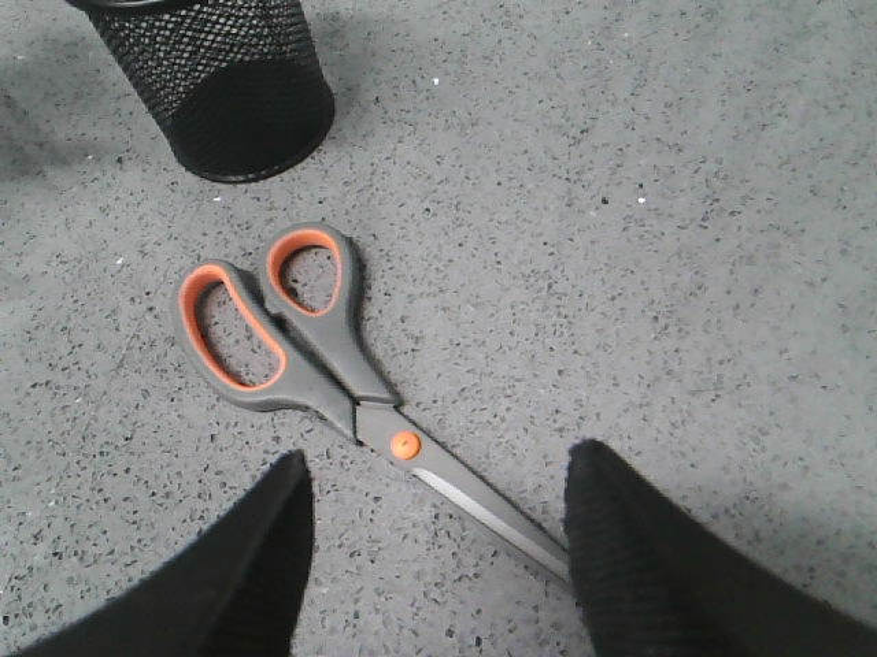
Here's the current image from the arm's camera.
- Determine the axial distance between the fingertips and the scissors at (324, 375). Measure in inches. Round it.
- 5 inches.
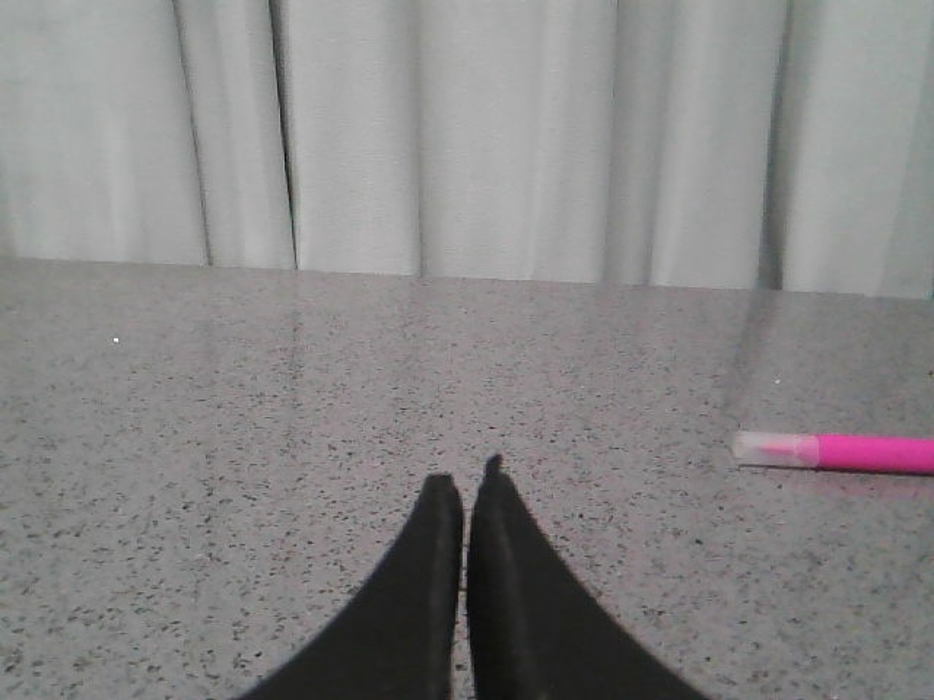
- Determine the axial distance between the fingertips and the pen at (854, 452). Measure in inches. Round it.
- 8 inches.
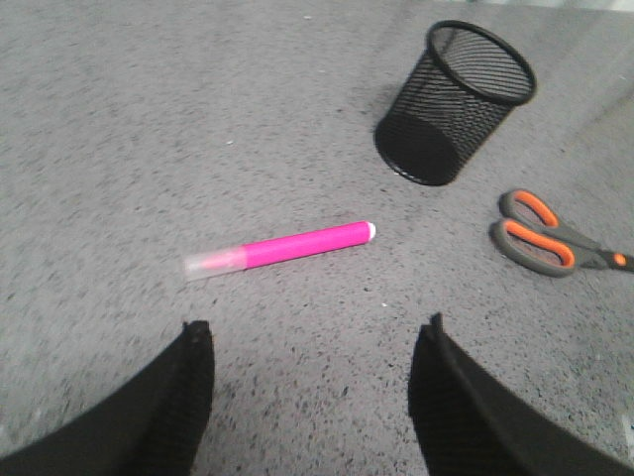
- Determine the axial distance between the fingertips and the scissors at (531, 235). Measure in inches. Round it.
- 10 inches.
